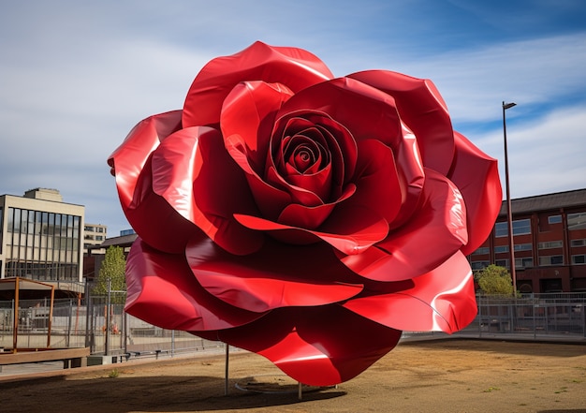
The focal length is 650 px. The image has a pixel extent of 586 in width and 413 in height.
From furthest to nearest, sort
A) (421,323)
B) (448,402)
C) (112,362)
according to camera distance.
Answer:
(112,362) → (448,402) → (421,323)

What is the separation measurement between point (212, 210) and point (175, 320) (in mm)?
847

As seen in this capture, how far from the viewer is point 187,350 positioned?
2095 cm

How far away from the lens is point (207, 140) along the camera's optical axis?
520 centimetres

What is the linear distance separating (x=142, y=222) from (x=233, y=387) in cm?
520

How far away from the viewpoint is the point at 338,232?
15.4ft

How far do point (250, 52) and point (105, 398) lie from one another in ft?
17.9

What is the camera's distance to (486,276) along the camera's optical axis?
162 ft

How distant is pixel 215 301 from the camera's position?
15.6 ft

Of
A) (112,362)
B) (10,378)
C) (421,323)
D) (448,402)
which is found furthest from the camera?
(112,362)

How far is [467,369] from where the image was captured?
13.7 m

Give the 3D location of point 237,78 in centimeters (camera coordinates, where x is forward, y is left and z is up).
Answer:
(542, 46, 107)

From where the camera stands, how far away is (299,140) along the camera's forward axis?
4801 millimetres

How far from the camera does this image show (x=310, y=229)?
15.3 feet

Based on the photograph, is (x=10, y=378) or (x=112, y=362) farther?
(x=112, y=362)

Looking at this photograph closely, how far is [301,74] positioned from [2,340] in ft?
80.9

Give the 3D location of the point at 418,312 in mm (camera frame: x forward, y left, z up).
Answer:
(4797, -930, -781)

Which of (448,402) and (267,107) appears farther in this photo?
(448,402)

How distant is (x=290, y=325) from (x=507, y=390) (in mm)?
5433

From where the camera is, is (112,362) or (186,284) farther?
(112,362)

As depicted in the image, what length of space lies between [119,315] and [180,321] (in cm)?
1725

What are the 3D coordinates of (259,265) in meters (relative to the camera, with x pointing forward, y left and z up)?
(4.77, 0.24, -0.43)

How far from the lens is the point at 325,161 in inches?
188
